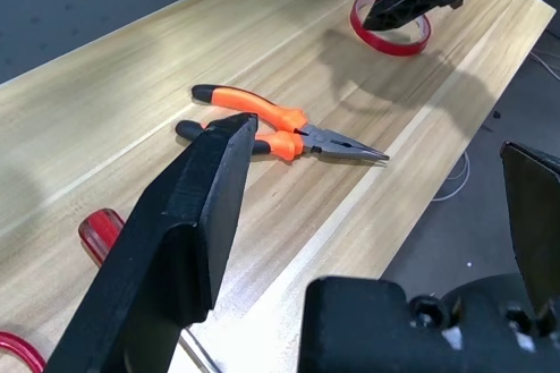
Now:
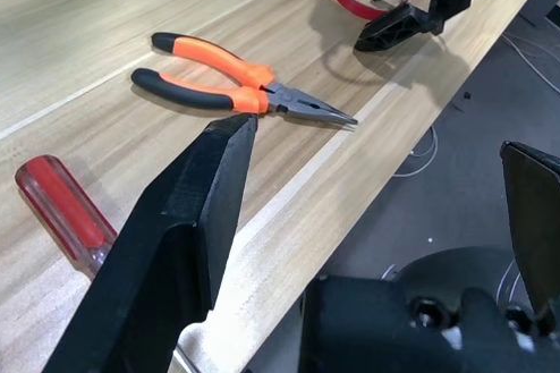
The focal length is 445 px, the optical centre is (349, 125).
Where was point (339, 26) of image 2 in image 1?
[365, 64]
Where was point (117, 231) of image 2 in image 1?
hidden
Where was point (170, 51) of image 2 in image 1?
[209, 101]
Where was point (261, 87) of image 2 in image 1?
[295, 131]
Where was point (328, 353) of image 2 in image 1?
on the gripper
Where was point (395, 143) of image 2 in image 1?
[426, 176]
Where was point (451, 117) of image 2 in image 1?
[483, 138]
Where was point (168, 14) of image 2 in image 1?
[205, 66]
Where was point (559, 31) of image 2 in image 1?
out of view
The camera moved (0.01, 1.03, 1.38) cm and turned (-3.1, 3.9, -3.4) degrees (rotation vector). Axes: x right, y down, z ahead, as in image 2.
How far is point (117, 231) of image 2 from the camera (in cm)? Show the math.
Match in image 1: hidden, so can't triangulate
Depth ≈ 25.6 cm
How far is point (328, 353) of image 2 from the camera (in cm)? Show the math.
Match in image 1: it moves with the camera, so can't triangulate
Depth ≈ 5.3 cm
